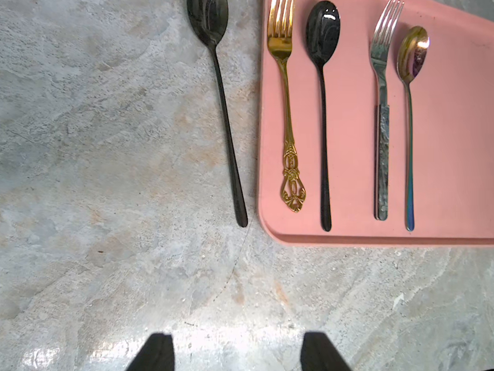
Would sliding the gold fork at (279, 25) leftward in the image start closing the horizontal gap to the silver fork at (380, 43)?
no

If the silver fork at (380, 43) is the target, which direction of camera turn would correct the aim, right or left?
right

